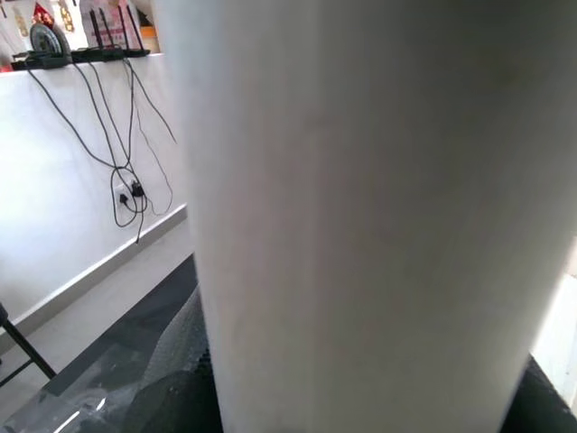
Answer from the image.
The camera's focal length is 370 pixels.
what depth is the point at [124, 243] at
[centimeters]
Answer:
139.8
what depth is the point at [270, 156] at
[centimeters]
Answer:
4.9
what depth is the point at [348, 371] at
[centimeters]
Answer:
5.8
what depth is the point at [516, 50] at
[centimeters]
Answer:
4.1
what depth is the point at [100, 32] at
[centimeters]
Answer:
125.4
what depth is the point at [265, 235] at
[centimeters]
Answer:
5.3
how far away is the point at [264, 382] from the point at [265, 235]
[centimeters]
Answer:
2.7
